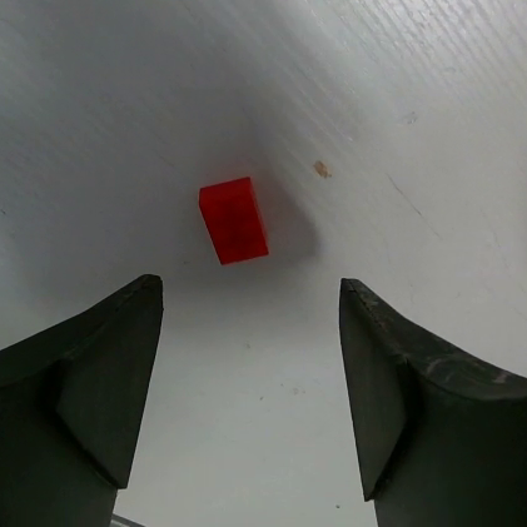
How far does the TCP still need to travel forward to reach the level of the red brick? Around 0.015 meters.
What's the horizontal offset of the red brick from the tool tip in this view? Left by 0.005 meters.
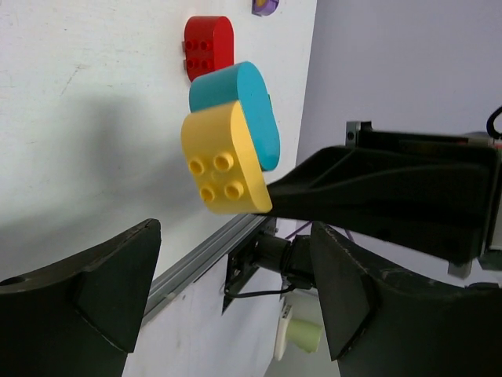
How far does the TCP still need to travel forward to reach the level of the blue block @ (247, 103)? Around 0.056 meters.
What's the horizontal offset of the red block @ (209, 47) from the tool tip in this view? Left by 0.028 meters.
